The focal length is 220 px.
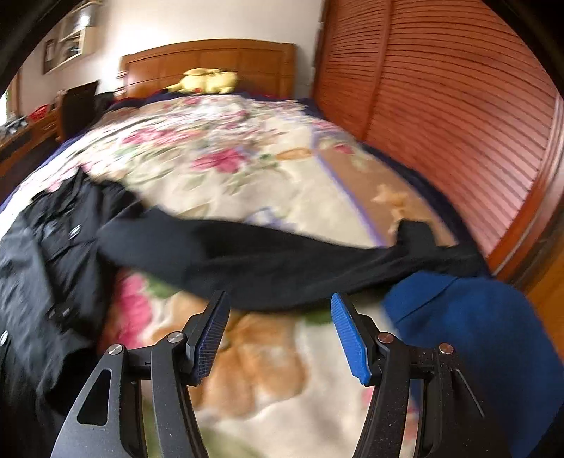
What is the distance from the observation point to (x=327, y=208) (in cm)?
33.6

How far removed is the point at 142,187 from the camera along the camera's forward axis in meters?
0.36

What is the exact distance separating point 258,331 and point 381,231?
22.1 centimetres

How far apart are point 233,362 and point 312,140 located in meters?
0.50

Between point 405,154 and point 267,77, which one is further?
point 267,77

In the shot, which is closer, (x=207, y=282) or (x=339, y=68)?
(x=207, y=282)

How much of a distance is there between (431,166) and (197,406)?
667mm

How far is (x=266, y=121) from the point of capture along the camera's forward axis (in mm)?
739

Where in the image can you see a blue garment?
(475,328)

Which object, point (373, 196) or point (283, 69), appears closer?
point (373, 196)

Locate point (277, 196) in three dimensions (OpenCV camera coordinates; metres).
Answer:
(-0.004, -0.074, 0.358)

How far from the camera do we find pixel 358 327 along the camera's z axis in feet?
0.27

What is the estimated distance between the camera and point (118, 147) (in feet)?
1.76

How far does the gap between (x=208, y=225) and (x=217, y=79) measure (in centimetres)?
132.6

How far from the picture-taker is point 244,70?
3.899 ft

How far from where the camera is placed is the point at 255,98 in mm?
1130

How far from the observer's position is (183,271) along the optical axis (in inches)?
8.12

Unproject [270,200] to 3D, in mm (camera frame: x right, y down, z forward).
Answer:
(-15, -64, 347)
